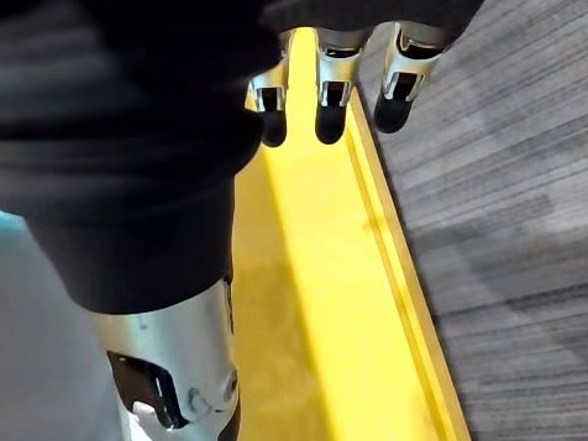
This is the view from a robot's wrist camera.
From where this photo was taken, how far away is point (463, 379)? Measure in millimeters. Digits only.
561
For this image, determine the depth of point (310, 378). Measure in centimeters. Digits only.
46
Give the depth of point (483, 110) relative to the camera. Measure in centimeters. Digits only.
58
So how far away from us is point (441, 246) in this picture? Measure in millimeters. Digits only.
594
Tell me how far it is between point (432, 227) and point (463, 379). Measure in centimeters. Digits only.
23
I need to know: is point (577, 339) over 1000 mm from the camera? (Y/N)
N
